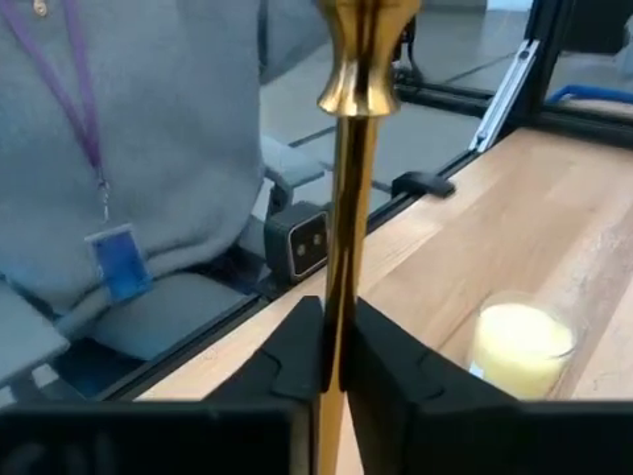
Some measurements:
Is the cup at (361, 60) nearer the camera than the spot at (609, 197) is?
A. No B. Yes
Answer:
B
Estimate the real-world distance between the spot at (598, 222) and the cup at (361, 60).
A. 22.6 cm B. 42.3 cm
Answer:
B
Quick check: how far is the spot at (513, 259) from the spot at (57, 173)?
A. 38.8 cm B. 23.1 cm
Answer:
A
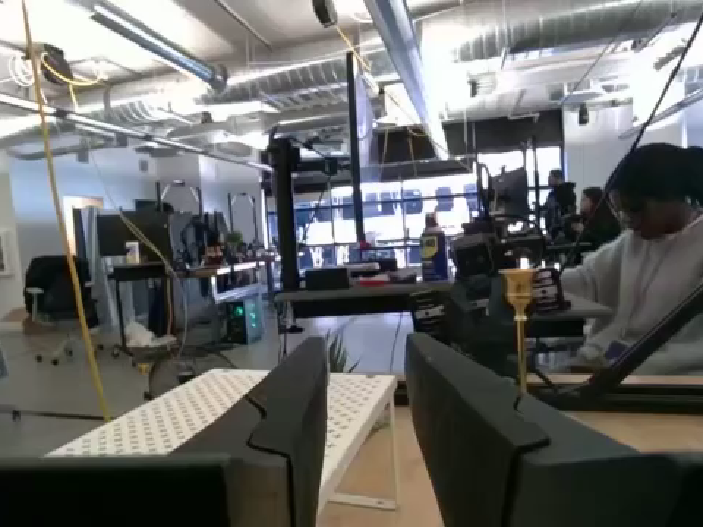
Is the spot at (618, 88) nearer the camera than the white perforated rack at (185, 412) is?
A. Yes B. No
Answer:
B
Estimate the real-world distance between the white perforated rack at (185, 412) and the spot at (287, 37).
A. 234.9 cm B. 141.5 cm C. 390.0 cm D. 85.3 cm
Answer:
C
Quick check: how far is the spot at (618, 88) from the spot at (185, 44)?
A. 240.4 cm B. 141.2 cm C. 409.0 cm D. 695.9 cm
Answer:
C
